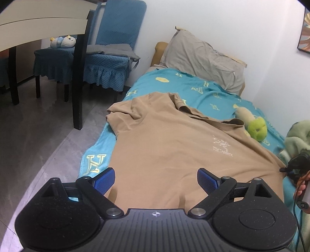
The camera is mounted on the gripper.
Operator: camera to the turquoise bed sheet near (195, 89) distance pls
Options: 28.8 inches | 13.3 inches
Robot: 28.8 inches
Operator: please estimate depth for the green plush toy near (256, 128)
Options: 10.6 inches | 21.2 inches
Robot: 21.2 inches
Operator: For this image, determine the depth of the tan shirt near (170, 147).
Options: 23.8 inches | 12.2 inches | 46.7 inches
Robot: 12.2 inches
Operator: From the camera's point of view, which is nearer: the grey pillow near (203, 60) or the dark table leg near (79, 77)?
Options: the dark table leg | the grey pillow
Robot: the dark table leg
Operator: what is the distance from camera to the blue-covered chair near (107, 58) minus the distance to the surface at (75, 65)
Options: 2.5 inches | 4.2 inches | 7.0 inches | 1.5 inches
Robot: 7.0 inches
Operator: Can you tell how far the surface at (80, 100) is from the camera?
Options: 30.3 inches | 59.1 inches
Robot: 30.3 inches
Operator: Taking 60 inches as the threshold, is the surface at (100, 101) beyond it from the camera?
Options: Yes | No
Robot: No
